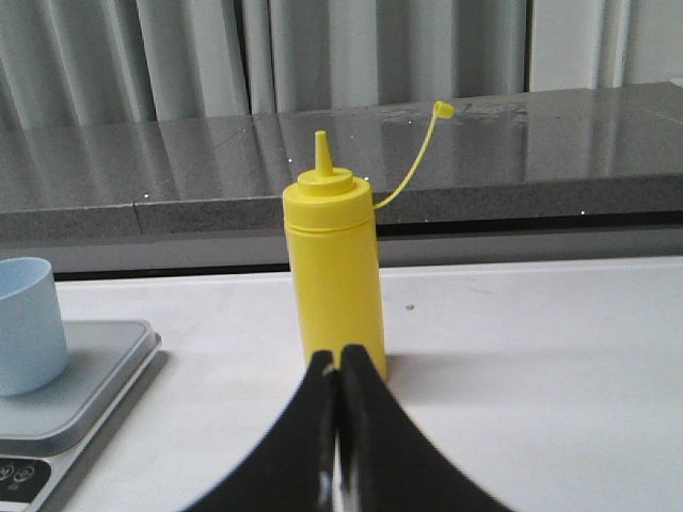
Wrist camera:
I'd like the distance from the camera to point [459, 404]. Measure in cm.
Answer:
It's 38.9 centimeters away.
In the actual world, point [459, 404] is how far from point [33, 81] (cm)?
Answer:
The distance is about 118.8 centimeters.
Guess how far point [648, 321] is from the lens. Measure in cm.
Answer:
It's 46.1 centimeters away.
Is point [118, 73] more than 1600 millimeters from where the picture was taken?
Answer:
No.
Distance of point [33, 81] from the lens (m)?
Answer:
Looks like 1.168 meters.
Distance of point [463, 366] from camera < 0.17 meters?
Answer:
No.
